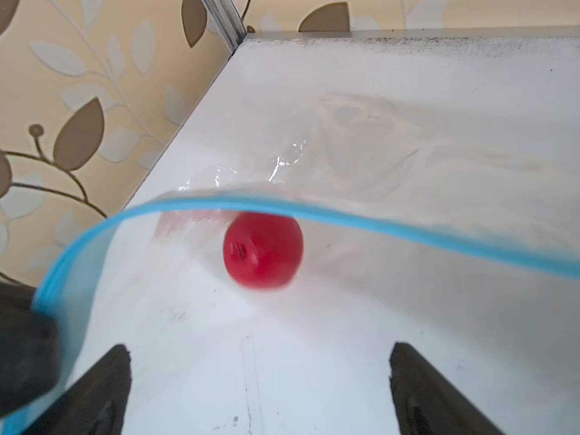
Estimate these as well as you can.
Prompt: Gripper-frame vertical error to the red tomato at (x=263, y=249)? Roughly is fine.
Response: 5 centimetres down.

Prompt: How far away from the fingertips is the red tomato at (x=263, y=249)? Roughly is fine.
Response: 12 centimetres.

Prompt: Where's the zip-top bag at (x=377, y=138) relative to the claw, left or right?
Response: Right.

